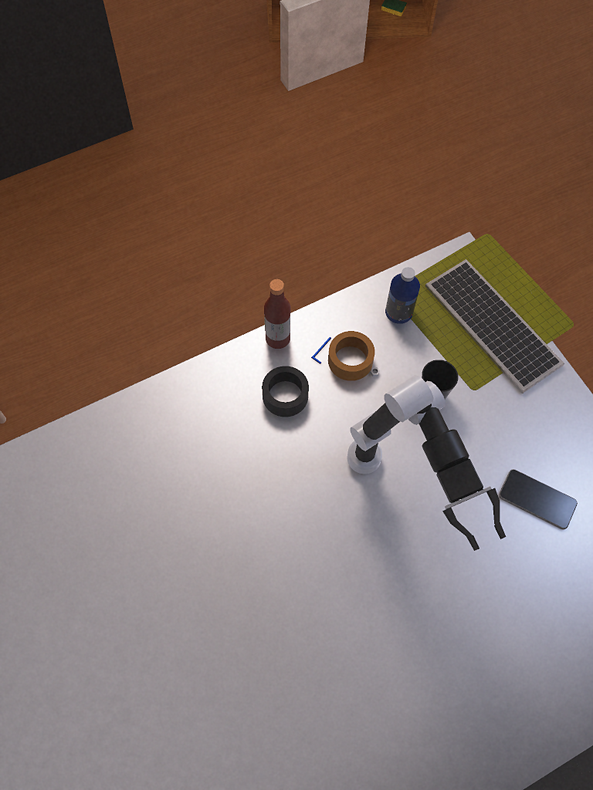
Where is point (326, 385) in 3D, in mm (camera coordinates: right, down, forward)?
(69, -22, 1909)

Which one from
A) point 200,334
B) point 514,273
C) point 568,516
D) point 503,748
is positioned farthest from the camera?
point 200,334

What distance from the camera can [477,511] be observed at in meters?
1.783

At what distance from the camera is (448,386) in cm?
186.3

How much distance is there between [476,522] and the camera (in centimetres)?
177.2

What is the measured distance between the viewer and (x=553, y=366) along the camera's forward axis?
75.55 inches

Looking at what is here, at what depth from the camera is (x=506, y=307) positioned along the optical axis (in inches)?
78.08

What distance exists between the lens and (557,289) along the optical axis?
305.0 centimetres

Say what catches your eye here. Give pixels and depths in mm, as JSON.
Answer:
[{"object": "keyboard", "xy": [494, 325], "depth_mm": 1961}]

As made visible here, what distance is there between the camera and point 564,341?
9.699ft

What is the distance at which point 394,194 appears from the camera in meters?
3.230

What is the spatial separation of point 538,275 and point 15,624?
2.238 metres

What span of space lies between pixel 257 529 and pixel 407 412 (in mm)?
530

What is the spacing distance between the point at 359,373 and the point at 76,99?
1.878 m

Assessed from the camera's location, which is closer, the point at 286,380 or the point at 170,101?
the point at 286,380

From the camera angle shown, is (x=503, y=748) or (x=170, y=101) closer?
(x=503, y=748)

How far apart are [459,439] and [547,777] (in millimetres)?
662

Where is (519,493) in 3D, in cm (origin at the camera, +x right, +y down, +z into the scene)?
(48.7, 21.5, 179.3)
